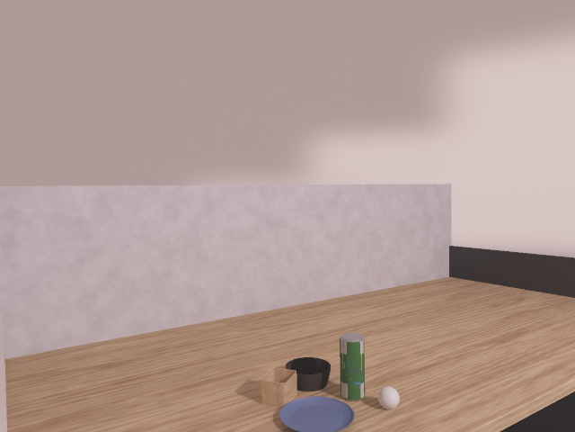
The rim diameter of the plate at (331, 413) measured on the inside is 143 mm.
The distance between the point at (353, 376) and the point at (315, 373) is 163 mm.
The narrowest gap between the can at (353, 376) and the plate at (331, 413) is 28 mm.
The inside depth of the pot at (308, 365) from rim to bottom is 38 mm.
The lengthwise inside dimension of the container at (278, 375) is 67 mm.
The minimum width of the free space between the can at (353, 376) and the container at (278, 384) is 95 mm.
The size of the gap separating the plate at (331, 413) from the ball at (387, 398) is 62 mm.
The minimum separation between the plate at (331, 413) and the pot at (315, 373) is 46 mm.
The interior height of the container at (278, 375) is 50 mm.
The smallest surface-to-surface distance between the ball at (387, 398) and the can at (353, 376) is 38 mm.
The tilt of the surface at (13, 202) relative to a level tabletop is 90 deg.
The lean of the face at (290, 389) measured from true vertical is 0 deg.
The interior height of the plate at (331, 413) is 10 mm.
